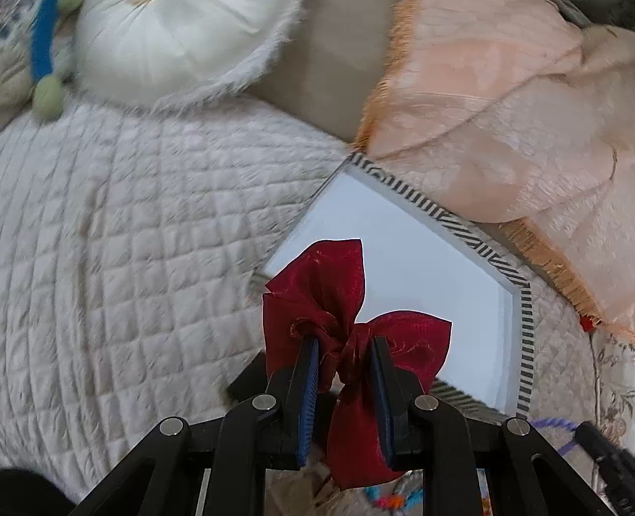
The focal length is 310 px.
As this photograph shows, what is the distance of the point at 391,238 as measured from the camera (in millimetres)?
365

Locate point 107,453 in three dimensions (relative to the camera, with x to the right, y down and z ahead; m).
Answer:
(-0.155, 0.135, 0.146)

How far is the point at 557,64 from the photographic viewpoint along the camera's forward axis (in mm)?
292

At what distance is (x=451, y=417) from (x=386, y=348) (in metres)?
0.040

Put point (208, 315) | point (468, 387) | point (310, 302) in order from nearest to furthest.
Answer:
point (310, 302) → point (208, 315) → point (468, 387)

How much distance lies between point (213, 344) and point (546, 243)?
51.3cm

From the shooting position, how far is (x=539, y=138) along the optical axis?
0.343 metres

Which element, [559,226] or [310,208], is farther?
[559,226]

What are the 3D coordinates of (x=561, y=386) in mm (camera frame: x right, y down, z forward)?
(388, 203, 341)

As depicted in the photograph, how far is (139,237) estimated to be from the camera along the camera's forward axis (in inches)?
10.04

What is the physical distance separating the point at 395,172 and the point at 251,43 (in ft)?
0.930

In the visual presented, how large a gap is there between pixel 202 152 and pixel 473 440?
14.94 inches

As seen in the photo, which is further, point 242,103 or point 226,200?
point 242,103

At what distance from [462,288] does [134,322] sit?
14.55 inches

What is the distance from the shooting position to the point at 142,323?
0.705ft

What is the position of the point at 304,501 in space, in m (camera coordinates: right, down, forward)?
(-0.012, 0.160, 0.155)

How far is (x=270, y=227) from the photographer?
31.8 centimetres

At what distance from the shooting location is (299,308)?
122mm

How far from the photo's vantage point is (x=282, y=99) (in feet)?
1.583

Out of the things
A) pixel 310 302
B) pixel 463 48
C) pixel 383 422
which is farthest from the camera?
pixel 463 48

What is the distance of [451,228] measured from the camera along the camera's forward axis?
390mm

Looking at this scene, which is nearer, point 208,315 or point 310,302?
point 310,302

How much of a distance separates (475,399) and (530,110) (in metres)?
0.409
